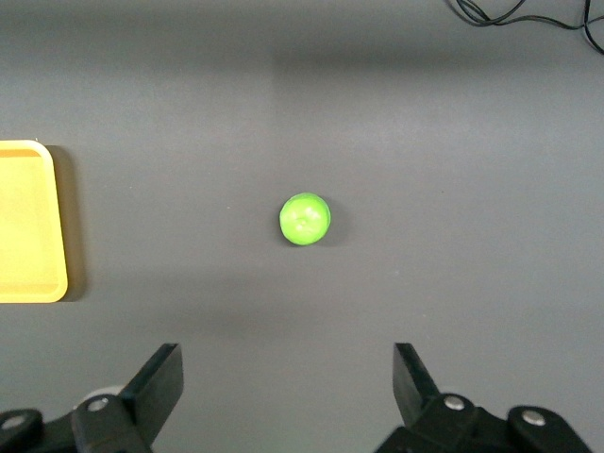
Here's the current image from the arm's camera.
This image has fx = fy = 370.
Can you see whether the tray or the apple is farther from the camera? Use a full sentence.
Between the apple and the tray, the one that lies farther from the camera is the tray.

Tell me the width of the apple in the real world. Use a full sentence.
The real-world width of the apple is close to 3.0 inches.

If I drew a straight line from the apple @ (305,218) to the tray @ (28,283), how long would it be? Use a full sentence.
The distance from the apple to the tray is 19.9 inches.

